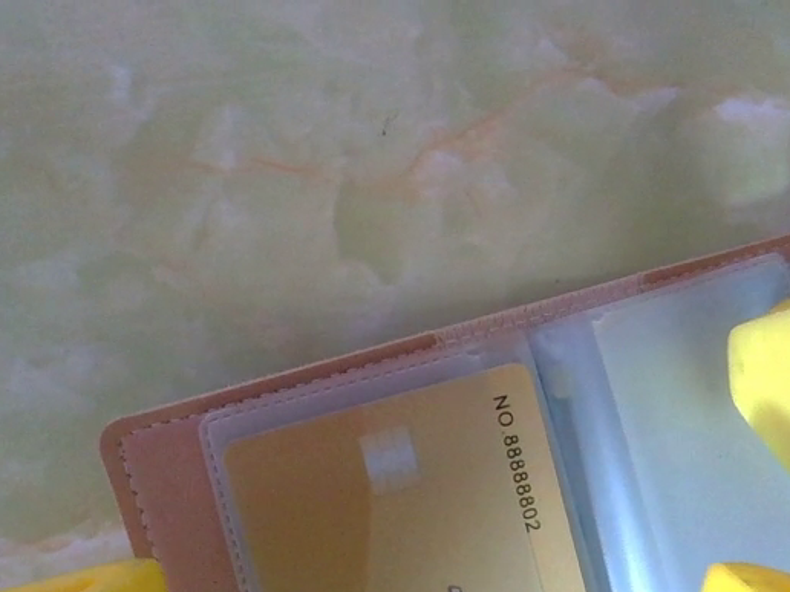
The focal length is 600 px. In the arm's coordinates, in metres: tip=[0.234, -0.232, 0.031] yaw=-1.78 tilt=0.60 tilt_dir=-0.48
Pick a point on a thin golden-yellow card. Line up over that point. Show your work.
Thin golden-yellow card: pixel (411, 551)
Where the gripper would land: (423, 542)
Error right in the image ≈ -0.002 m
Error up in the image ≈ -0.001 m
Image right, in the arm's axes = (cos(yaw), sin(yaw)) = (cos(-1.78), sin(-1.78)) = (-0.208, -0.978)
Image up, in the arm's axes = (-sin(yaw), cos(yaw)) = (0.978, -0.208)
Move = error right * image right + error up * image up = -0.002 * (-0.208, -0.978) + (-0.001) * (0.978, -0.208) = (-0.001, 0.002) m
Goal = tip + move = (0.234, -0.232) + (-0.001, 0.002) = (0.233, -0.230) m
Length of the move = sqrt((-0.001)^2 + 0.002^2) = 0.002 m
Already lined up (within 0.02 m)? 0.002 < 0.02, so yes
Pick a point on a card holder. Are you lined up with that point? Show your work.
Card holder: pixel (584, 340)
Where the gripper would land: (423, 542)
Error right in the image ≈ 0.030 m
Error up in the image ≈ 0.036 m
Image right, in the arm's axes = (cos(yaw), sin(yaw)) = (cos(-1.78), sin(-1.78)) = (-0.208, -0.978)
Image up, in the arm's axes = (-sin(yaw), cos(yaw)) = (0.978, -0.208)
Move = error right * image right + error up * image up = 0.030 * (-0.208, -0.978) + 0.036 * (0.978, -0.208) = (0.029, -0.037) m
Goal = tip + move = (0.234, -0.232) + (0.029, -0.037) = (0.263, -0.269) m
Length of the move = sqrt(0.029^2 + (-0.037)^2) = 0.047 m
Lined up (within 0.02 m)? 0.047 >= 0.02, so no
